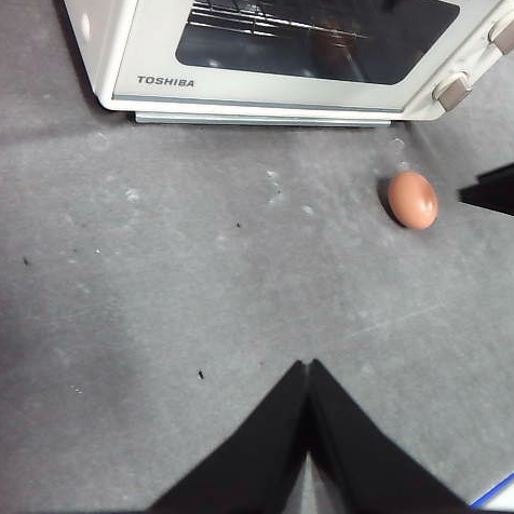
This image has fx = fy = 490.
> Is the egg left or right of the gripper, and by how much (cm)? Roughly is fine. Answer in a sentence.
Compared with the fingertips, the egg sits off to the side by 10 centimeters to the right.
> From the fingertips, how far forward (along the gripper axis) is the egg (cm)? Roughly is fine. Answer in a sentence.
Only counting the approach direction, the egg is forward of the fingertip plane by 34 centimeters.
